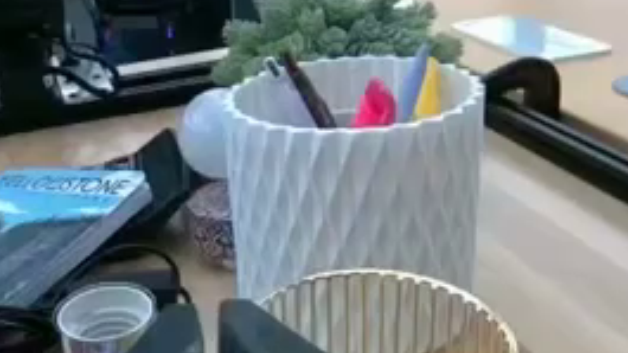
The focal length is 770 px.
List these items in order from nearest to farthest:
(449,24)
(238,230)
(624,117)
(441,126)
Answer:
1. (441,126)
2. (238,230)
3. (624,117)
4. (449,24)

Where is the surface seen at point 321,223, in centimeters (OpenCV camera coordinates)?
(0.2, 2.0, 33.9)

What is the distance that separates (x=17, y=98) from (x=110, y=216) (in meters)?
0.304

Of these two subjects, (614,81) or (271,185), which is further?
(614,81)

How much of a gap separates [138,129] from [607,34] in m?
0.504

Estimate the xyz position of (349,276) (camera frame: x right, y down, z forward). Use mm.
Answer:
(11, 33, 264)

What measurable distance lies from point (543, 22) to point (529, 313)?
60.5 centimetres

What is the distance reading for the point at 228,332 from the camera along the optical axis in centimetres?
9.4

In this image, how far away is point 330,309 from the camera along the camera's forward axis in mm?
265

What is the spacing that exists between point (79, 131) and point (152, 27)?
1814 mm

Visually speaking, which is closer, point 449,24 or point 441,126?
point 441,126

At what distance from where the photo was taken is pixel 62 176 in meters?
0.507

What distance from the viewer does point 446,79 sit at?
0.387 metres

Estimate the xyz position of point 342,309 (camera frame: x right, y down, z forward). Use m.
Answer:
(0.008, 0.045, 0.266)

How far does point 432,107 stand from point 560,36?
54.8cm

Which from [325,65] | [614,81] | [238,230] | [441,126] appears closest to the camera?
[441,126]

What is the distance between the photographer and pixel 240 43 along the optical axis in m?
0.521

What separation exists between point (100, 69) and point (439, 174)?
47.9cm

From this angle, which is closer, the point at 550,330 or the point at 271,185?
the point at 271,185

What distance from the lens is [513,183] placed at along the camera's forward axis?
556mm

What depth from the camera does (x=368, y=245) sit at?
33.9 centimetres

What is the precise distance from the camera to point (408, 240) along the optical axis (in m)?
0.342

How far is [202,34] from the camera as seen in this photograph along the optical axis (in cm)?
255.2
